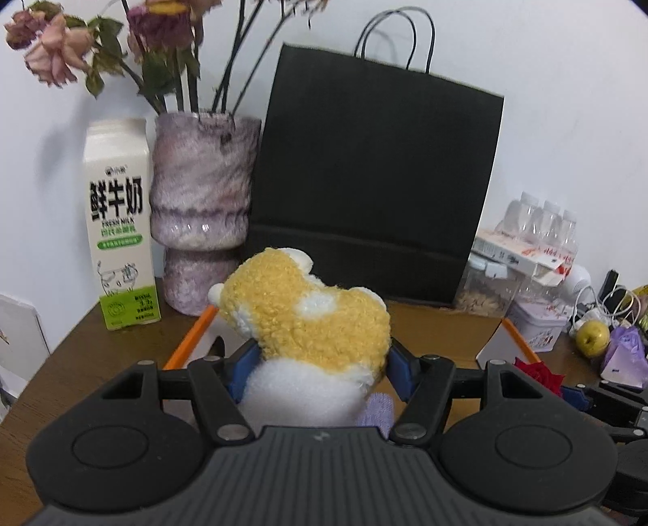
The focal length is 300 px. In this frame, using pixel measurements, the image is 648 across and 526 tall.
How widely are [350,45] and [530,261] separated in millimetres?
367

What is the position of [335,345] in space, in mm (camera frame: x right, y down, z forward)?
(6, 31, 120)

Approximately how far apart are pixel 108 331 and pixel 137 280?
7.7 centimetres

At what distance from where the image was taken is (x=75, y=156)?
1.162 ft

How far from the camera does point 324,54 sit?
25.0cm

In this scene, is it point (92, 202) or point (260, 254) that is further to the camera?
point (92, 202)

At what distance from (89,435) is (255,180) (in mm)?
284

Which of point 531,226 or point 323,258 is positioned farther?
point 531,226

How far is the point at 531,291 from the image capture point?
43.2cm

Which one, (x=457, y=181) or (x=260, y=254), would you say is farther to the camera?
(x=457, y=181)

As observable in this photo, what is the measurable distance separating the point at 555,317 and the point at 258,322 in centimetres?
45.9

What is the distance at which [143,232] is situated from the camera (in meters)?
0.277

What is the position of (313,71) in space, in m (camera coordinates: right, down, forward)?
(-0.009, -0.199, 0.257)

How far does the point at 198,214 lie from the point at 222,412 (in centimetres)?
26.0

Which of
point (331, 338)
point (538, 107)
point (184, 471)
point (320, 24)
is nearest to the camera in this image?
point (184, 471)

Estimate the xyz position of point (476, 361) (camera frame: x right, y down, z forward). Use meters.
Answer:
(0.202, 0.120, 0.346)

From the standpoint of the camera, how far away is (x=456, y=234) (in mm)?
318

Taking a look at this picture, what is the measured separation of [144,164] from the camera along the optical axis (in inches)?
9.86

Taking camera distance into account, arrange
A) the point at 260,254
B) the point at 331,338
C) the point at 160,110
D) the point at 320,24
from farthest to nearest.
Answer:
1. the point at 320,24
2. the point at 160,110
3. the point at 260,254
4. the point at 331,338

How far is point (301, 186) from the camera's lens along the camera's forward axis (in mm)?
302

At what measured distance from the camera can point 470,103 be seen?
10.20 inches

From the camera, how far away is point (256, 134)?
0.285m

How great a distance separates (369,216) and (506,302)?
249 millimetres
